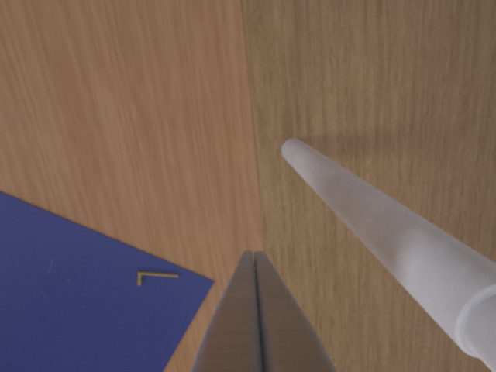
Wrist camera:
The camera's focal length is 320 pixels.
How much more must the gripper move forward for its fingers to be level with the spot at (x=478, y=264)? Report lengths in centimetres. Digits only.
14.6
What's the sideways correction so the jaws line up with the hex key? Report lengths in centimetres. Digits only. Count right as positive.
-8.5
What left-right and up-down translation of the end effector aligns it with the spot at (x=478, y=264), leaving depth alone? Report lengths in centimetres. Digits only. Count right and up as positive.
(+23.7, -9.3)
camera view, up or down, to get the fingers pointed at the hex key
down
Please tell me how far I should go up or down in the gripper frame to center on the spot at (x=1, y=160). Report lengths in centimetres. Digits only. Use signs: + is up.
+2.6
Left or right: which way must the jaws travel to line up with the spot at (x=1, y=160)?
left
